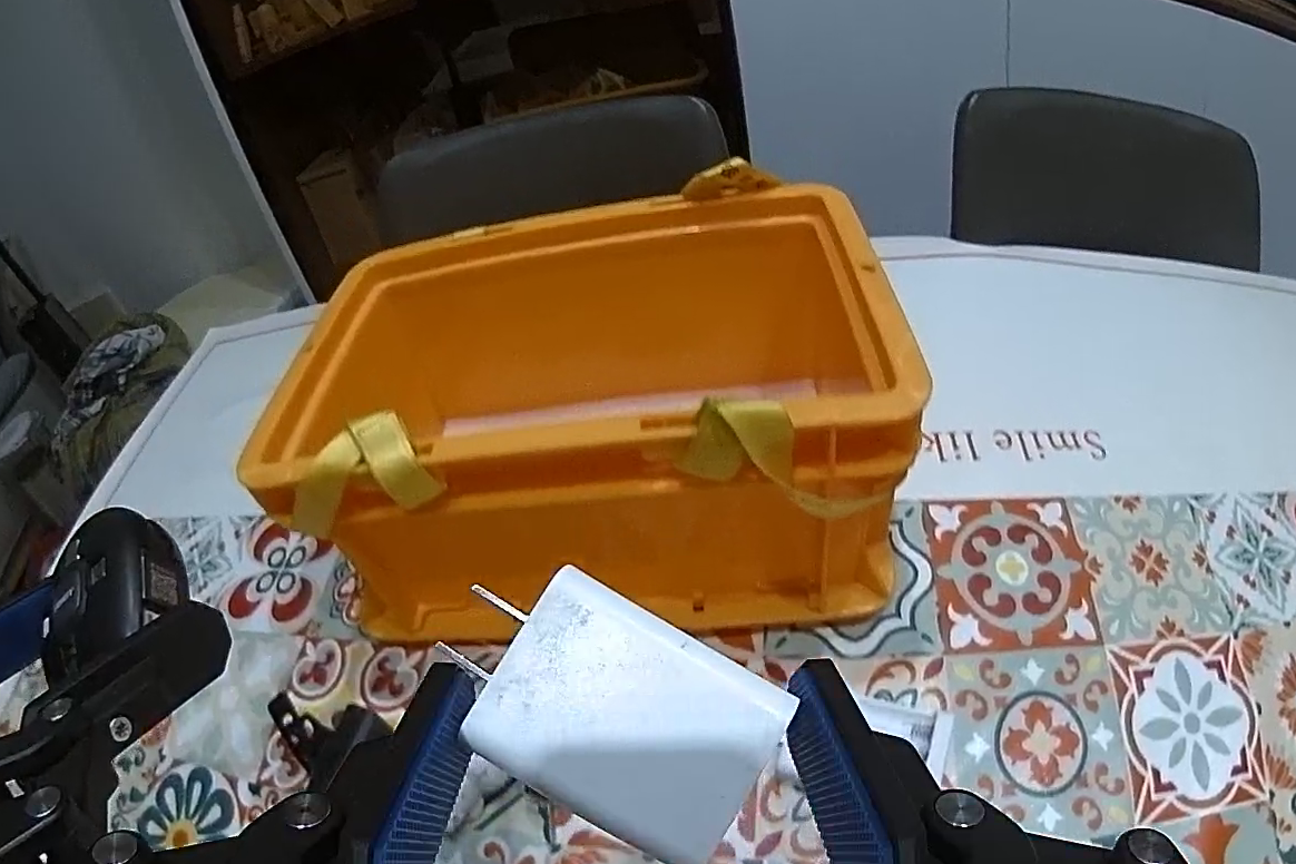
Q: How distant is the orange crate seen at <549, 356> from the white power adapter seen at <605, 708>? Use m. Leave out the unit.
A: 0.350
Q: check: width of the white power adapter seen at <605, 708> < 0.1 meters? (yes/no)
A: Yes
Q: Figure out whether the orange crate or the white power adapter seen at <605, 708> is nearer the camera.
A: white power adapter
